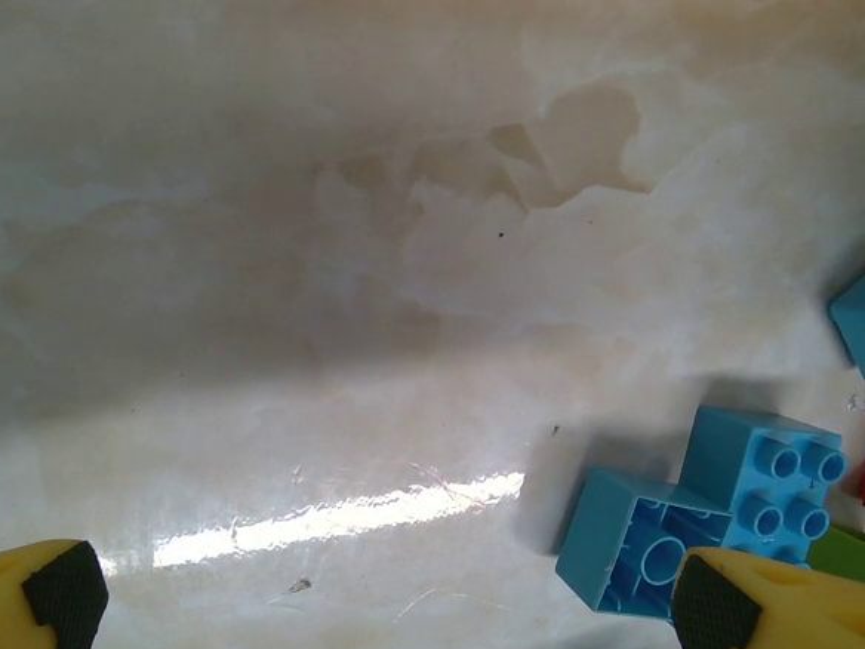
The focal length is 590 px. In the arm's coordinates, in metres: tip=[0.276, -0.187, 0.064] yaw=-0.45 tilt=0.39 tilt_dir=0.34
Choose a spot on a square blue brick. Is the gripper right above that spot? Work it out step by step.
Square blue brick: pixel (765, 467)
Where the gripper would land: (327, 463)
Gap right in the picture ≈ 0.108 m
Gap up in the picture ≈ -0.003 m
Picture right, in the arm's axes = (cos(yaw), sin(yaw)) = (cos(-0.45), sin(-0.45)) = (0.900, -0.435)
Picture up, in the arm's axes = (-sin(yaw), cos(yaw)) = (0.435, 0.900)
Move = gap right * picture right + gap up * picture up = 0.108 * (0.900, -0.435) + (-0.003) * (0.435, 0.900) = (0.096, -0.050) m
Target = tip + move = (0.276, -0.187) + (0.096, -0.050) = (0.372, -0.237) m
Length of the move = sqrt(0.096^2 + (-0.050)^2) = 0.108 m
Lined up (within 0.02 m)? 0.108 >= 0.02, so no
